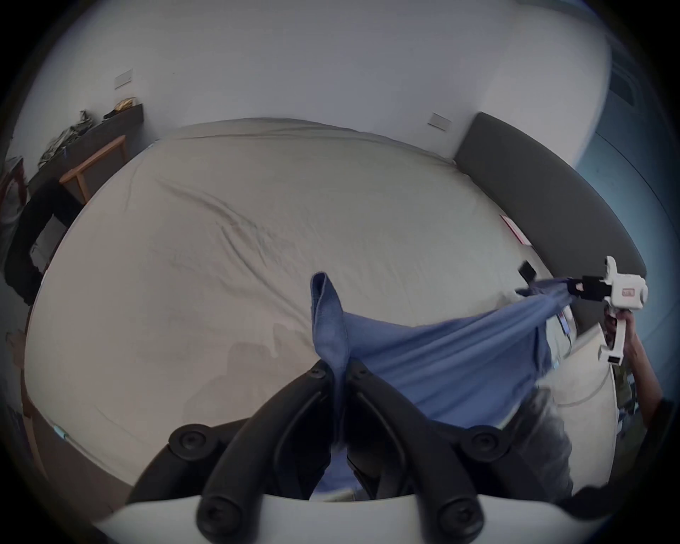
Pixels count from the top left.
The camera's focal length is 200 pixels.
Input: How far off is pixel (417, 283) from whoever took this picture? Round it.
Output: 38 cm
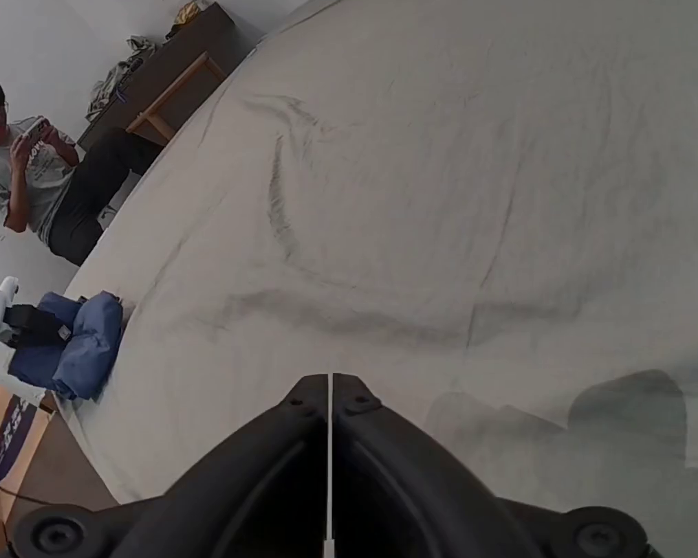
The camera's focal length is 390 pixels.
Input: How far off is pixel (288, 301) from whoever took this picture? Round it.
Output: 30 cm
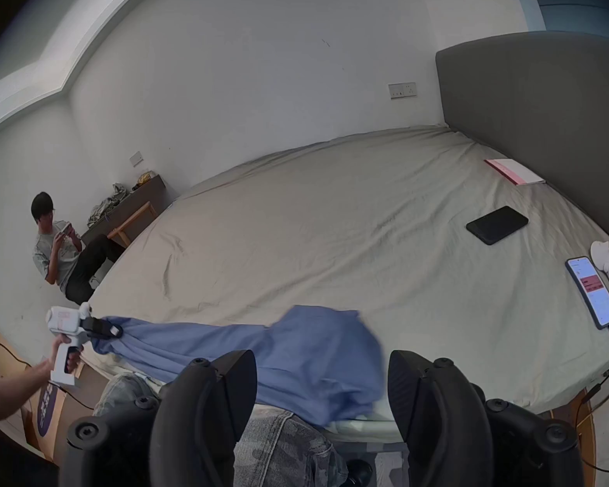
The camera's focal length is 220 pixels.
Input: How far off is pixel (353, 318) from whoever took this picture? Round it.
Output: 31 cm
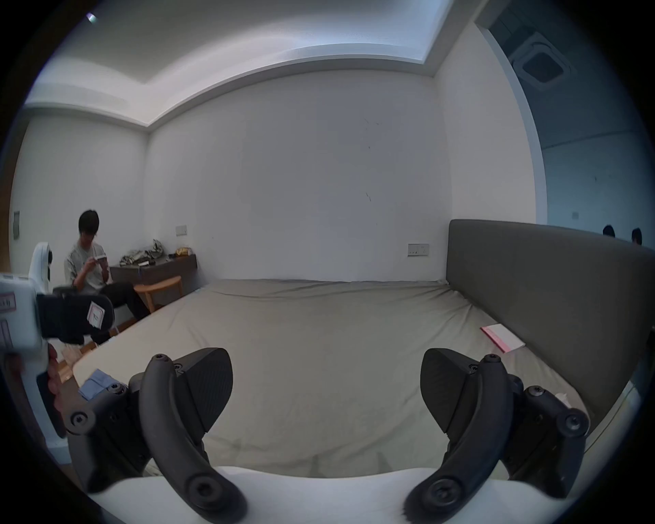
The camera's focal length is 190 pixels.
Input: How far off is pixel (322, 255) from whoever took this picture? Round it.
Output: 148 cm
